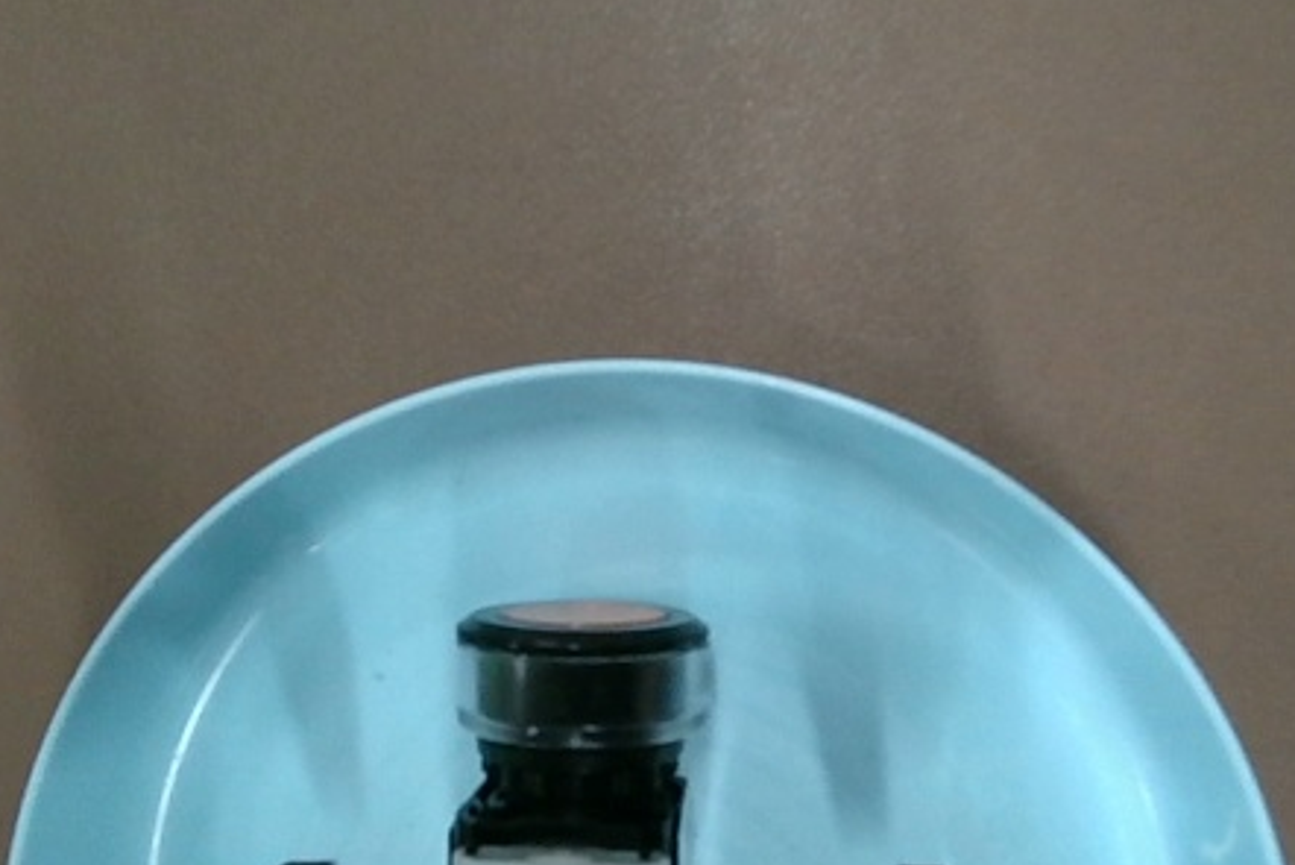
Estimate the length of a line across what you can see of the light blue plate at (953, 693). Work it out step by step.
Actual span ≈ 17.2 cm
Opposite edges: (33, 785), (1252, 785)
Apparent span = 1252 - 33 = 1219 px
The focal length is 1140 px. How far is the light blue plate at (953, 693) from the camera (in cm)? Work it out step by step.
Depth = focal length · actual span / apparent span = 1140 · 17.2 / 1219 = 16.1 cm
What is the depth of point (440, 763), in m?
0.18
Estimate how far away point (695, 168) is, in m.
0.17
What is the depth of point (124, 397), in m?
0.18
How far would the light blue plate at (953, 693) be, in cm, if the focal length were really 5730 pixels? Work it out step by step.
Depth = focal length · actual span / apparent span = 5730 · 17.2 / 1219 = 80.8 cm
